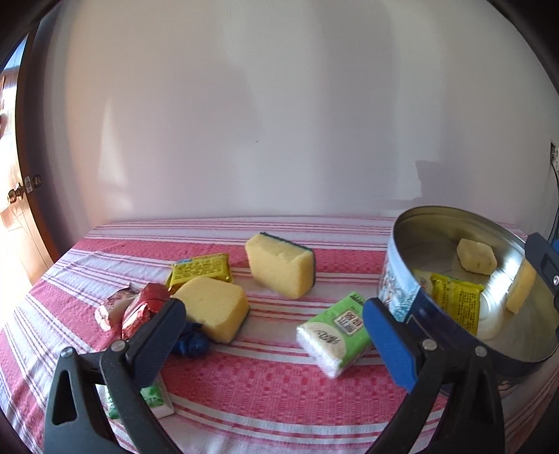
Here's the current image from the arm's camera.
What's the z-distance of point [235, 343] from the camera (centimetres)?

16.9 centimetres

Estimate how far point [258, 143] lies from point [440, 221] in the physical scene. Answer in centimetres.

30.8 centimetres

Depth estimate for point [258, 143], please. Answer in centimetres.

32.8 centimetres

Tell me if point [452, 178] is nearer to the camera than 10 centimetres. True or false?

false

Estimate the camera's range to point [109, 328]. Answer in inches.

6.4 inches

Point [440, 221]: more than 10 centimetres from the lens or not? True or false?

true

